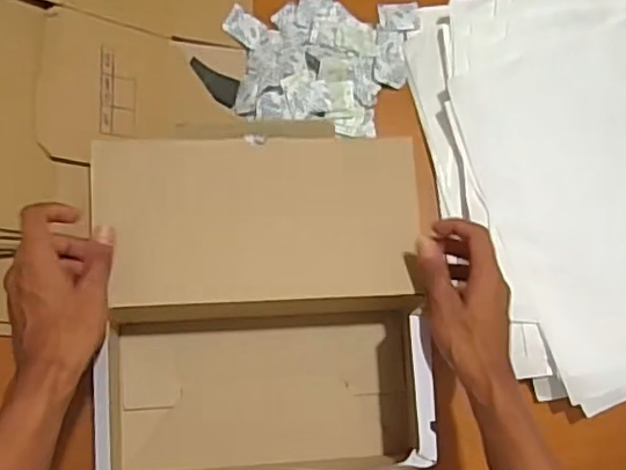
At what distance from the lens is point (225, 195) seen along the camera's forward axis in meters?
0.603

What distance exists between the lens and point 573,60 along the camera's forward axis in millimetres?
707

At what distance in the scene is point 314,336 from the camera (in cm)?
64.5

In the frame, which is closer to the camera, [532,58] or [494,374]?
[494,374]

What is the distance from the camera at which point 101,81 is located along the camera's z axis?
2.109ft

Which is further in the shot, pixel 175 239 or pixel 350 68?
pixel 350 68

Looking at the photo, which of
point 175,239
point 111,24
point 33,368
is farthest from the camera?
point 111,24

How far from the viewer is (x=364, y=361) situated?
64.2 centimetres

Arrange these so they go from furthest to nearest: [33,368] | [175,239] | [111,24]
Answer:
[111,24], [175,239], [33,368]

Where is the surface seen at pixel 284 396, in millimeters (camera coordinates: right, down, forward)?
(-28, 163, 630)

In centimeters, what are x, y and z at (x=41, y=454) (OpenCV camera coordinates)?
(-18.1, 14.8, 42.0)

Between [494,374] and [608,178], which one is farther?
[608,178]

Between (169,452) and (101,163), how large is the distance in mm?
269

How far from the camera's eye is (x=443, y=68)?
0.696m

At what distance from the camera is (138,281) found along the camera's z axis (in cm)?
56.9

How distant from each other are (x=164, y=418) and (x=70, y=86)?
31.7cm

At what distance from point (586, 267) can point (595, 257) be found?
0.016 m

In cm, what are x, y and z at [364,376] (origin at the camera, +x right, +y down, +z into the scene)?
(5.2, 14.5, 63.8)

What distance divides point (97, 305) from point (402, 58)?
405 mm

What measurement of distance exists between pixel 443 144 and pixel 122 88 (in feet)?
1.040

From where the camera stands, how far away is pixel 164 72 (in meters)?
0.670

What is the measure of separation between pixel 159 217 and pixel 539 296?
375mm

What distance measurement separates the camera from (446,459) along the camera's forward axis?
0.649 metres
